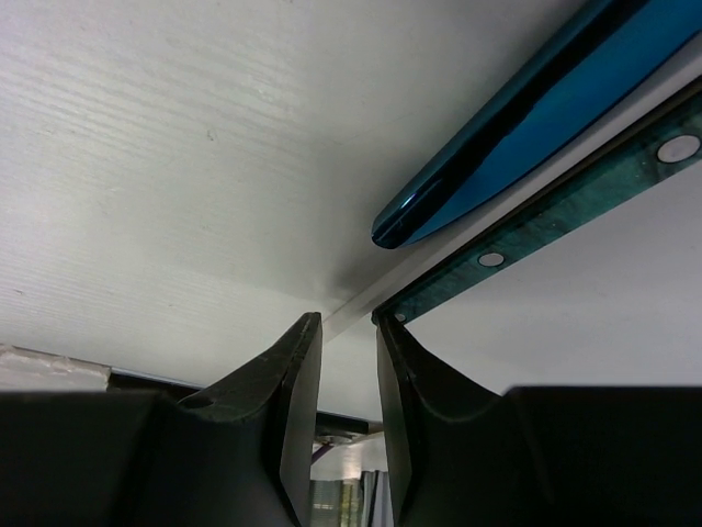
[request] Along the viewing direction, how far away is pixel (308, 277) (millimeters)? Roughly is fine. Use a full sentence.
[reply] Pixel (308, 277) appears at a camera distance of 143 mm.
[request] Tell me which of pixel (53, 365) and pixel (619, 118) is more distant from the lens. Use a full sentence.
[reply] Comparing pixel (53, 365) with pixel (619, 118), the object at greater depth is pixel (53, 365).
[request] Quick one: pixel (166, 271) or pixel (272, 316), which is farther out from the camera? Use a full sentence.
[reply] Of the two, pixel (272, 316) and pixel (166, 271), the farther is pixel (272, 316).
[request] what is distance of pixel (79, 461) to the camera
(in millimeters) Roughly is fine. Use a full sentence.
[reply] The depth at pixel (79, 461) is 31 mm.
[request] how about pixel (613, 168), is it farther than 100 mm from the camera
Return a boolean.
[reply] False
